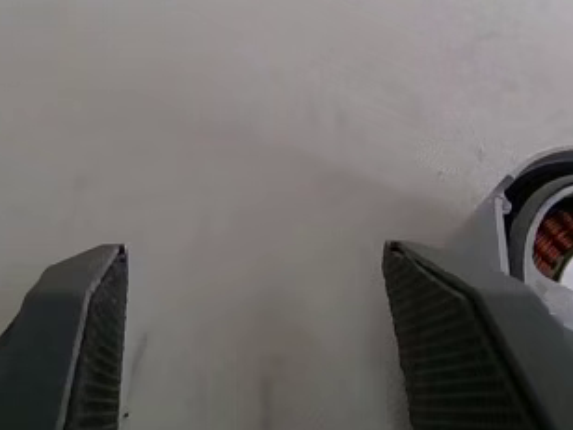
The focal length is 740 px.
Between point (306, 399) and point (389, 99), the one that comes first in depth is point (306, 399).
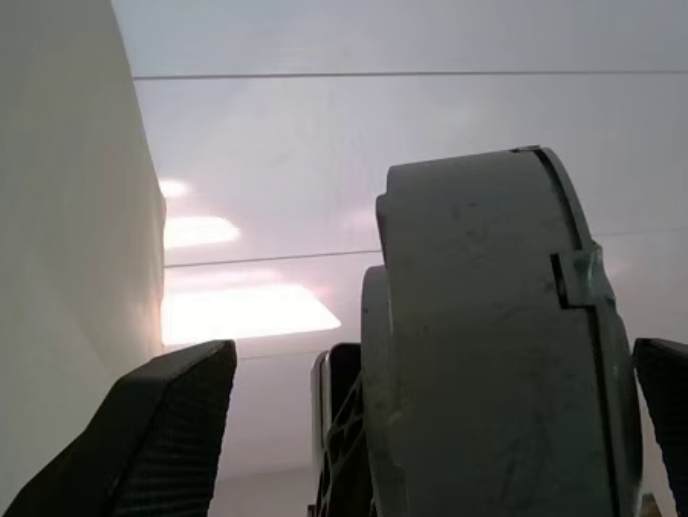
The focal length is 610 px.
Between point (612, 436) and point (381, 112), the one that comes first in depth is point (612, 436).
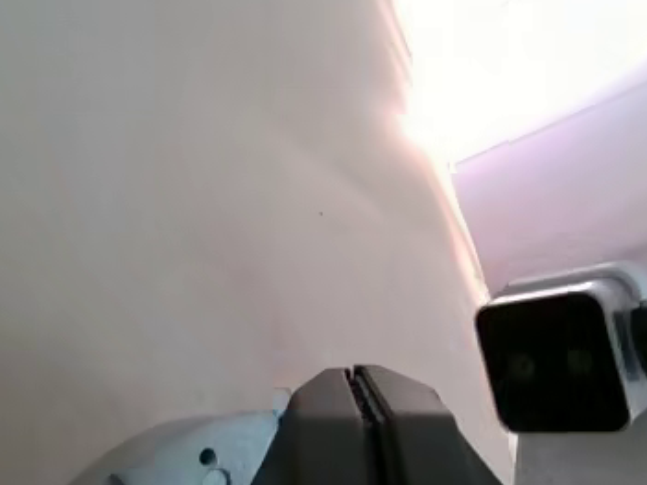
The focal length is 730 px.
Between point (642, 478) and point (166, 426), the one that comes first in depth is point (166, 426).
